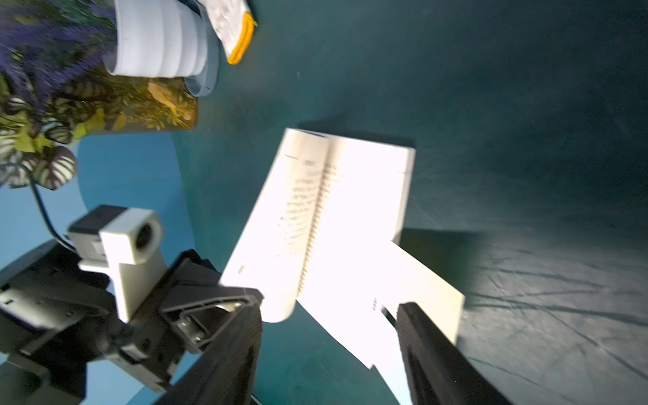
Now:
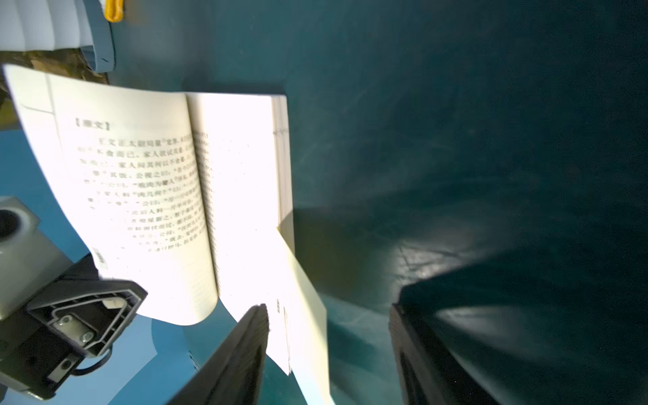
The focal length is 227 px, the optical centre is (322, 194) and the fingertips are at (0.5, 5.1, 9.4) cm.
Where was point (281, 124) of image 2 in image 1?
[409, 167]
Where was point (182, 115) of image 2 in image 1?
[323, 152]
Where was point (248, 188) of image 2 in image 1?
[364, 208]
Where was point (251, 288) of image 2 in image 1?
[344, 289]
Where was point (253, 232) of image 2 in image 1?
[365, 243]
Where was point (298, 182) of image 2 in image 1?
[408, 208]
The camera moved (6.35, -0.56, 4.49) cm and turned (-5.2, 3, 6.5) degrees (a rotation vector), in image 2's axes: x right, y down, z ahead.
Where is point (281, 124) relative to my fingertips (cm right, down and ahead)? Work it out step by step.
Match in image 1: (409, 167)
Lens distortion: small
With the camera's turn undone = (409, 167) rotated by (5.2, -3, -6.5) degrees = (392, 137)
Disparity in x = 392 - 281 = 111 px
Pixels from centre = 392 - 322 = 70 px
Depth = (focal length · move right - pixels from centre · move ahead) / disparity = (227 · 6.35 - 70 · 4.49) / 111 = (1441.45 - 314.3) / 111 = 1127.15 / 111 = 10.2 cm
Right of the camera ≈ -1.9 cm
Down from the camera ≈ -3.0 cm
Offset = (right, down, depth) - fingertips = (-1.9, -3.0, 10.2) - (0.5, 5.1, 9.4) = (-2.4, -8.1, 0.8) cm
Is that point where the fingertips would close? no
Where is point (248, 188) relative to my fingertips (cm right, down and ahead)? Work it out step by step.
Match in image 1: (364, 208)
Lens distortion: small
With the camera's turn undone = (364, 208) rotated by (5.2, -3, -6.5) degrees = (352, 183)
Disparity in x = 352 - 248 = 104 px
Pixels from centre = 352 - 322 = 30 px
Depth = (focal length · move right - pixels from centre · move ahead) / disparity = (227 · 6.35 - 30 · 4.49) / 104 = (1441.45 - 134.7) / 104 = 1306.75 / 104 = 12.6 cm
Right of the camera = (x - centre x) · depth / focal length = (248 - 322) · 12.6 / 227 = -4.1 cm
Down from the camera = (y - centre y) · depth / focal length = (188 - 194) · 12.6 / 227 = -0.3 cm
Offset = (right, down, depth) - fingertips = (-4.1, -0.3, 12.6) - (0.5, 5.1, 9.4) = (-4.6, -5.4, 3.2) cm
Is that point where the fingertips would close? no
